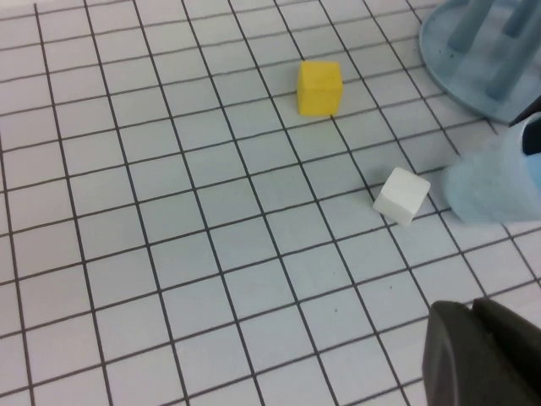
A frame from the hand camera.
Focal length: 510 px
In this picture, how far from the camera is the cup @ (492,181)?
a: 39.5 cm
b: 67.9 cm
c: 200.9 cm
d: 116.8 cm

a: 39.5 cm

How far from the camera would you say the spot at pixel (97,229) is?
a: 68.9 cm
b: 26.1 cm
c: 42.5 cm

c: 42.5 cm

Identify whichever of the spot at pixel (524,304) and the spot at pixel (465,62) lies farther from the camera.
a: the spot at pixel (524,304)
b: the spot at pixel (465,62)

b: the spot at pixel (465,62)

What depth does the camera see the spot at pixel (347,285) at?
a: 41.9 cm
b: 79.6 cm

a: 41.9 cm

